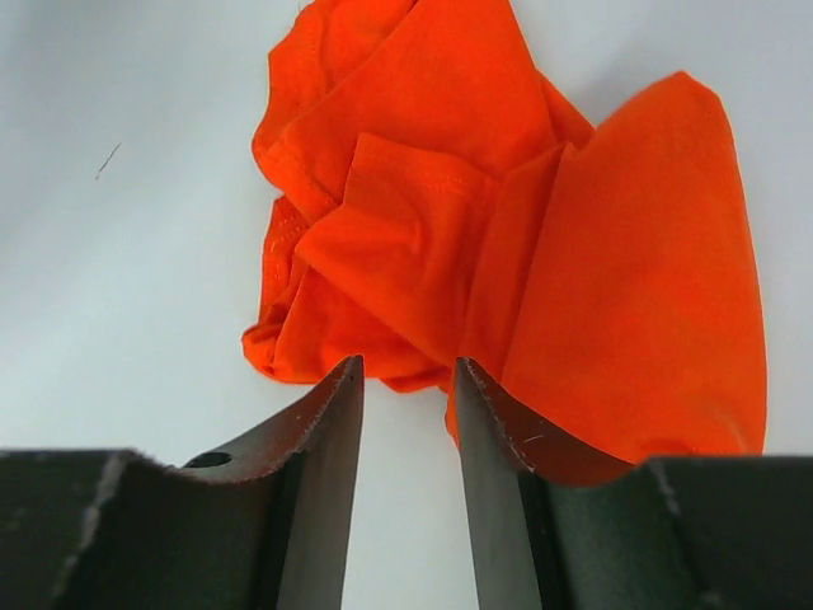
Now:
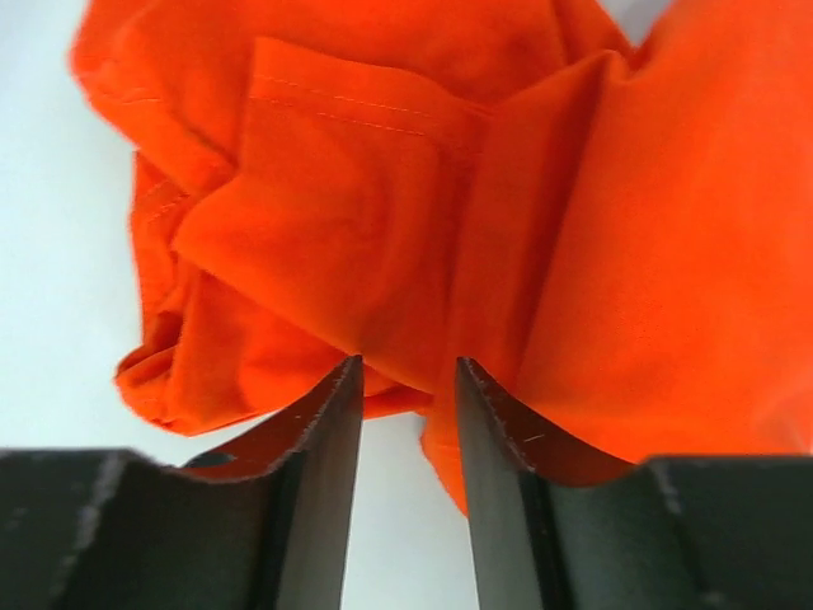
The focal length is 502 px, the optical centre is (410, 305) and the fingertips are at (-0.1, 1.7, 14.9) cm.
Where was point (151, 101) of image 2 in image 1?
[296, 165]
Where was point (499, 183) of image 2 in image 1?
[500, 227]
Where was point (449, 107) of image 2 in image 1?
[473, 176]
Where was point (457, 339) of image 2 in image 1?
[471, 328]
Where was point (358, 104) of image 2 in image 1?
[418, 173]
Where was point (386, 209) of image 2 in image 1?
[430, 238]
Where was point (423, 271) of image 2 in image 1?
[450, 280]
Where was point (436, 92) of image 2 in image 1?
[466, 167]
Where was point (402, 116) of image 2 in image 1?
[444, 181]
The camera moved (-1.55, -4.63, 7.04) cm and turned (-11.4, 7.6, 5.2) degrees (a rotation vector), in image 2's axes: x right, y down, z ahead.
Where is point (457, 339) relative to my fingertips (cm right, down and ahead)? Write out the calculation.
Match in image 1: (471, 328)
Lens distortion: small
Without the rotation = (471, 328) rotated by (11.4, -7.6, -5.2) degrees = (402, 225)
Disparity in y = 225 - 339 = -114 px
Pixels from centre = 225 - 305 = -80 px
Depth = (focal length · move down - pixels from centre · move ahead) / disparity = (502 · (-4.63) - (-80) · 7.04) / (-114) = (-2324.26 - (-563.2)) / (-114) = -1761.06 / (-114) = 15.4 cm
Right of the camera = (x - centre x) · depth / focal length = (457 - 410) · 15.4 / 502 = 1.4 cm
Down from the camera = (y - centre y) · depth / focal length = (339 - 305) · 15.4 / 502 = 1.0 cm
Offset = (right, down, depth) - fingertips = (1.4, 1.0, 15.4) - (-0.1, 1.7, 14.9) = (1.5, -0.7, 0.5) cm
Between the fingers? maybe
